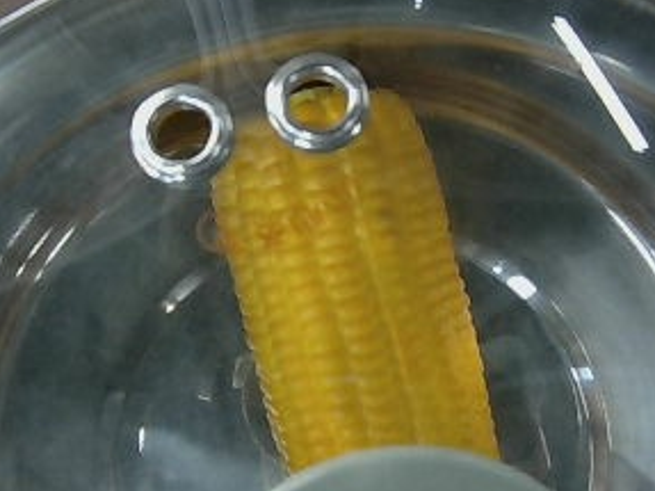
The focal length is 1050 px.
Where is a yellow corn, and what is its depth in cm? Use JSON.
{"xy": [334, 238], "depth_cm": 22.1}
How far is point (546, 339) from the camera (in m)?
0.280
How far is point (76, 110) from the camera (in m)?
0.195
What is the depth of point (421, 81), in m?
0.220
